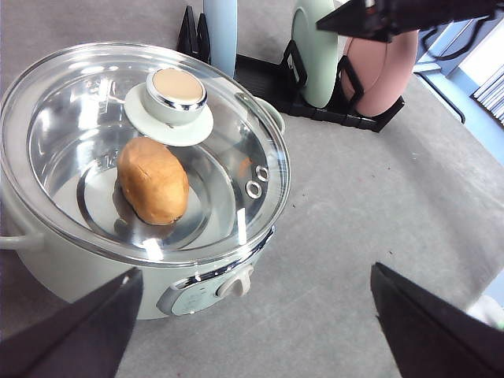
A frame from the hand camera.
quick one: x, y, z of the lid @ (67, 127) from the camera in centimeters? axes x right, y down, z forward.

-18.4, -5.7, 33.9

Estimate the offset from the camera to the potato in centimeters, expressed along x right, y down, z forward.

-10.2, -1.2, 33.1

